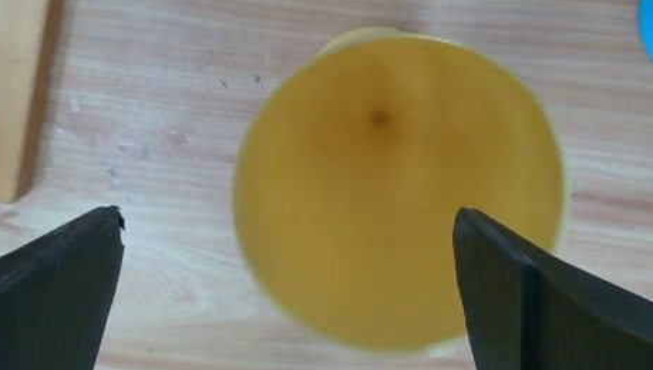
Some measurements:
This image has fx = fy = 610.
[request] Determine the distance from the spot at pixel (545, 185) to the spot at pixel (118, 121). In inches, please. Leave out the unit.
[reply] 9.0
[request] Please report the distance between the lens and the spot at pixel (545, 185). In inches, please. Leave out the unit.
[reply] 6.2
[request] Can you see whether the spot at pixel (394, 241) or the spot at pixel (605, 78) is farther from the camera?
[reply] spot at pixel (605, 78)
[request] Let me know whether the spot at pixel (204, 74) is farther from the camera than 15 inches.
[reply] No
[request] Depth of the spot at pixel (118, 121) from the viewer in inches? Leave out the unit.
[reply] 12.3
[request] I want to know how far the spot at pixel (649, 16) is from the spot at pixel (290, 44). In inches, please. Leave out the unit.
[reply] 6.8
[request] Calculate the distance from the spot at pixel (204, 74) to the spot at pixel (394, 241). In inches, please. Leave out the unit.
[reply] 6.0
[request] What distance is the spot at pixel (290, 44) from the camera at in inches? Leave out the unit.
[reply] 11.8
